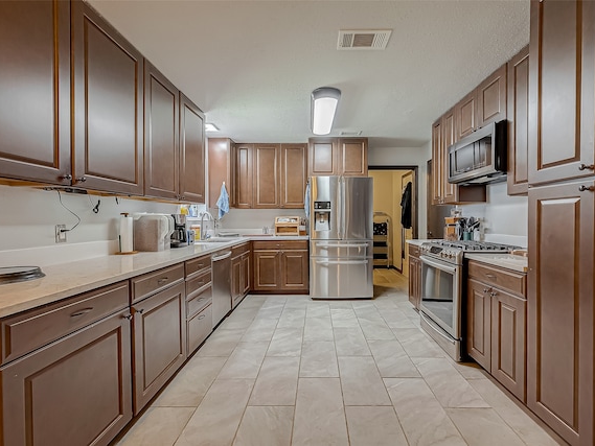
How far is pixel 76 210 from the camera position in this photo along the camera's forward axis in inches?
85.5

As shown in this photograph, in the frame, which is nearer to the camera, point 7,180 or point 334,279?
point 7,180

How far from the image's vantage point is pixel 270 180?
16.1ft

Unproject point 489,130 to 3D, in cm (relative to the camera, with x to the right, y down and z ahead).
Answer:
(156, -76, 240)

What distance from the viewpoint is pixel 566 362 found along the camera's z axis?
54.5 inches

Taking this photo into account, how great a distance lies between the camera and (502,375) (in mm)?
1948

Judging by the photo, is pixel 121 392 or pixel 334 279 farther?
pixel 334 279

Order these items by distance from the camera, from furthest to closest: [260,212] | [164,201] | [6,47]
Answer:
[260,212]
[164,201]
[6,47]

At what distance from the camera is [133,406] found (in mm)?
1711

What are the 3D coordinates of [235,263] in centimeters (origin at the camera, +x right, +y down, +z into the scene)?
(-77, 51, 389)

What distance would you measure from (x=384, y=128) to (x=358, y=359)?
300 centimetres

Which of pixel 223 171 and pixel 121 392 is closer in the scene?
pixel 121 392

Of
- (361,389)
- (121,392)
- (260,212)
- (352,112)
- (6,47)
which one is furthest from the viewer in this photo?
(260,212)

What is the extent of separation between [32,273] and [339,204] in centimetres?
336

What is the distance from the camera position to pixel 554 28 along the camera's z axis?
1.44 m

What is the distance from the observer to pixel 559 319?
143cm

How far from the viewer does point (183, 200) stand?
3.08m

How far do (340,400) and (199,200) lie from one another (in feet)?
8.13

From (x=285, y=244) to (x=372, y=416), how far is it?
2988 millimetres

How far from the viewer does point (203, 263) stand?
2.79 meters

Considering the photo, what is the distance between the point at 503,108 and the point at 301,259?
3090mm

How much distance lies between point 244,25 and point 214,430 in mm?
2407

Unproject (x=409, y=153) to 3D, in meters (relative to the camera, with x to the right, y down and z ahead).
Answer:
(1.95, -1.21, 5.20)
